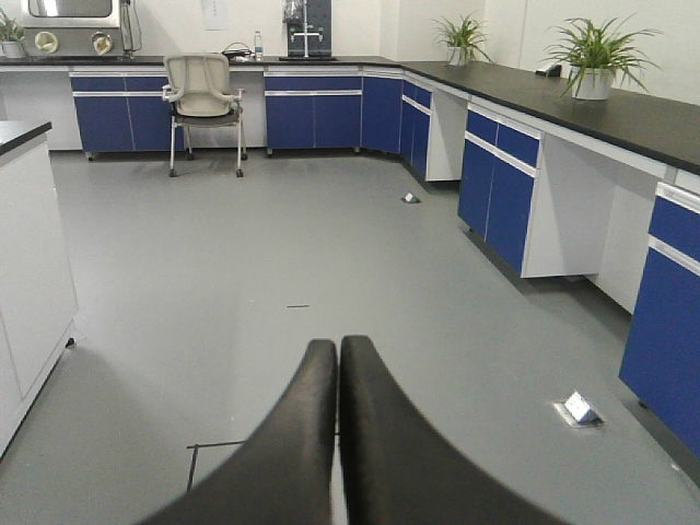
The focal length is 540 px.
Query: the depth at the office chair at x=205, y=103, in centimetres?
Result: around 381.9 centimetres
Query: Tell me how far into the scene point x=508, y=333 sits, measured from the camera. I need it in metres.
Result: around 1.998 metres
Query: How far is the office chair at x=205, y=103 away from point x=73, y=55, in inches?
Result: around 47.6 inches
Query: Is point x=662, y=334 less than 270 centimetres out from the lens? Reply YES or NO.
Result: YES
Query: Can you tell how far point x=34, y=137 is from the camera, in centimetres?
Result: around 160.9 centimetres
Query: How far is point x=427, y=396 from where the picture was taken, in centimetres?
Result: around 165.0 centimetres
